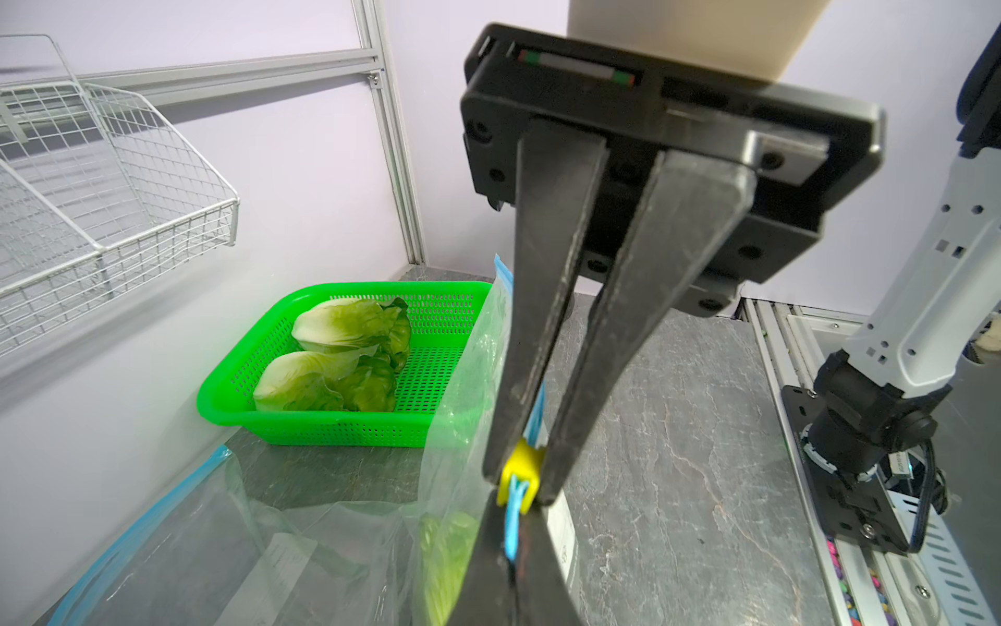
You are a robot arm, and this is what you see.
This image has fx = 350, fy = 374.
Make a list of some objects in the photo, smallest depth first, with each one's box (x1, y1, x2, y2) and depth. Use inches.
green lettuce: [253, 346, 377, 411]; 17.0 in
green lettuce: [291, 298, 406, 353]; 20.1 in

